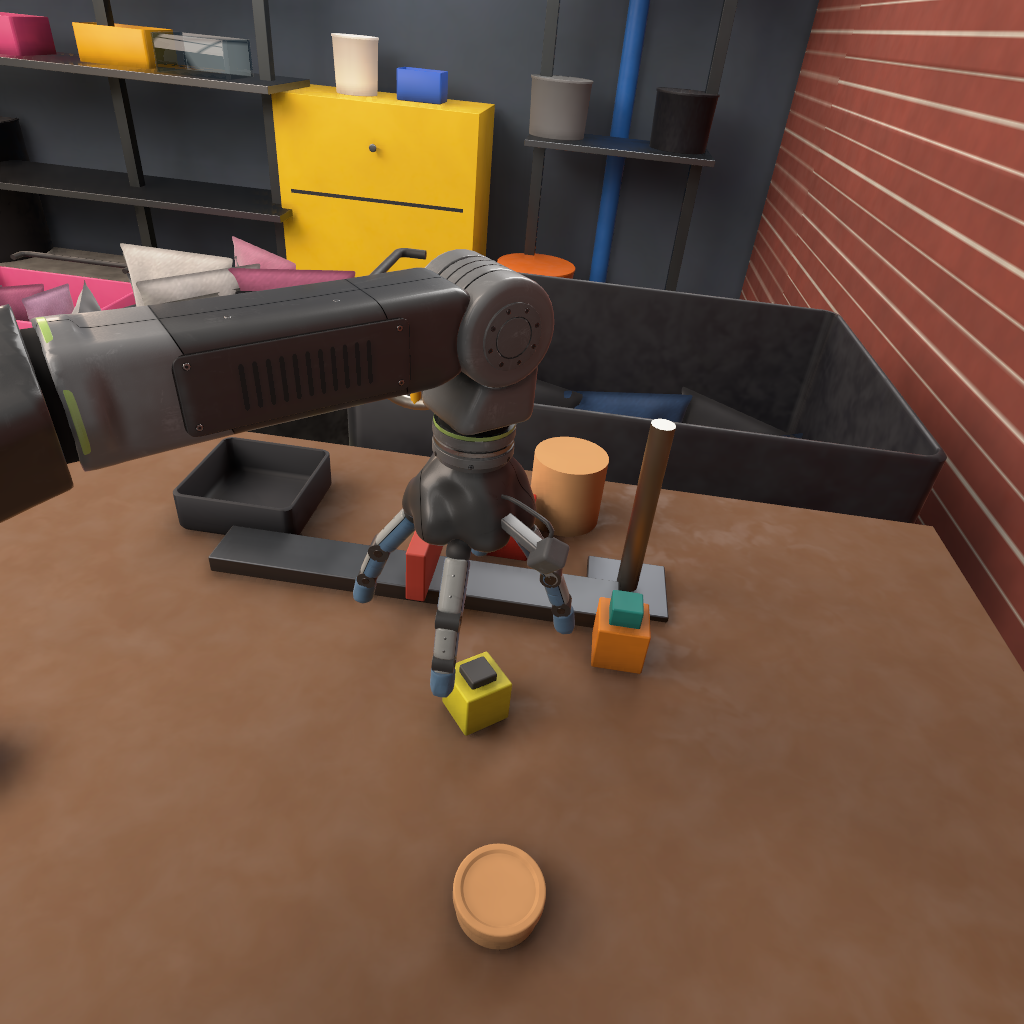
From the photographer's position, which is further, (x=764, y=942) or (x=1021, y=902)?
(x=1021, y=902)

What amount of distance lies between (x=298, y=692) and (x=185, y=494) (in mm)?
314

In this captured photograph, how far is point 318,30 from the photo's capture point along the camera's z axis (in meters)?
3.317

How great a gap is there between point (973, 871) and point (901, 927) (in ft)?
0.298

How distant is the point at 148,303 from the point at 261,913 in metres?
1.804

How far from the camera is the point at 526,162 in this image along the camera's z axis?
351.7 cm

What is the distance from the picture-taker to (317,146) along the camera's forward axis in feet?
10.288

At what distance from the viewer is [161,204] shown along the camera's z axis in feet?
10.560

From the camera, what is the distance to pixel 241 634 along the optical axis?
27.53 inches

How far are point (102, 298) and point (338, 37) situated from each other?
1485mm

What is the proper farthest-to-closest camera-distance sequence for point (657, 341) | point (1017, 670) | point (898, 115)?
1. point (898, 115)
2. point (657, 341)
3. point (1017, 670)

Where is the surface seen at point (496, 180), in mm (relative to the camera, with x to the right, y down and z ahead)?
(-78, -1663, 3581)

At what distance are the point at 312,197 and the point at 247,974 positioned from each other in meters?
3.376

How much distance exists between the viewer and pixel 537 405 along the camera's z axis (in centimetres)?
111.3

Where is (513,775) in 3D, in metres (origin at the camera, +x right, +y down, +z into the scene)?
(0.001, 0.220, 0.595)

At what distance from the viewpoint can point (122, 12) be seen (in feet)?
11.078

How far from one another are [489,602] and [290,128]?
3.097 metres

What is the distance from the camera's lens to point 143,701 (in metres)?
0.625

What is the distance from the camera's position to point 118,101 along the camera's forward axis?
3.201 m

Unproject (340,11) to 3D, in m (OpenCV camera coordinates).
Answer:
(-0.785, -2.289, 3.264)

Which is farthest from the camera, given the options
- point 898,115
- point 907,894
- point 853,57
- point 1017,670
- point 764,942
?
point 853,57

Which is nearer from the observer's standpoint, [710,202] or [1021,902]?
[1021,902]

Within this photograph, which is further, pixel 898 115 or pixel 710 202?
pixel 710 202
